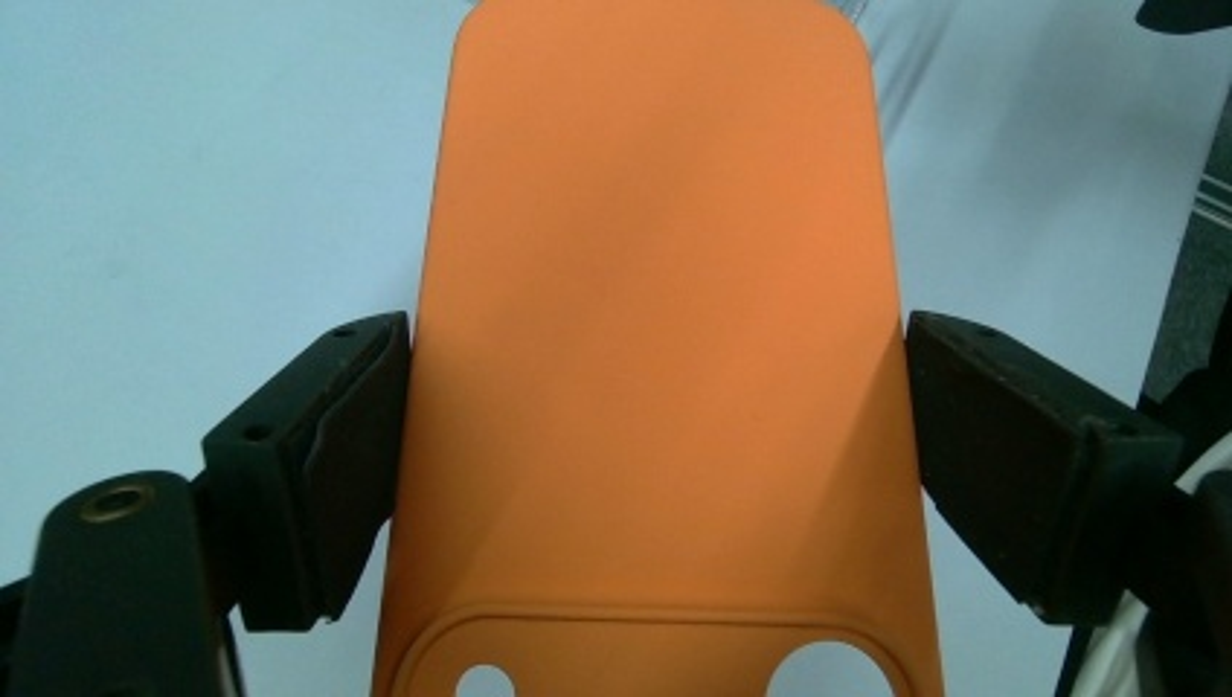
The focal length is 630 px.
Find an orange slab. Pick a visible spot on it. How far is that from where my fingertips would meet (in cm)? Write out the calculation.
Where the fingertips would meet: pixel (672, 359), depth ≈ 11.2 cm
Orange slab: pixel (655, 361), depth ≈ 8.6 cm
Forward = object depth − fingertip depth = 8.6 − 11.2 = -2.6 cm
Right of the fingertips ≈ -0.5 cm
Down from the fingertips ≈ 0.0 cm
Straight-line distance = √(forward² + right² + down²) = √((-2.6)² + (-0.5)² + 0.0²) = 2.6 cm
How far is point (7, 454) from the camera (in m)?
0.21
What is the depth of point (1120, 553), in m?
0.07
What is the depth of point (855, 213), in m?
0.09
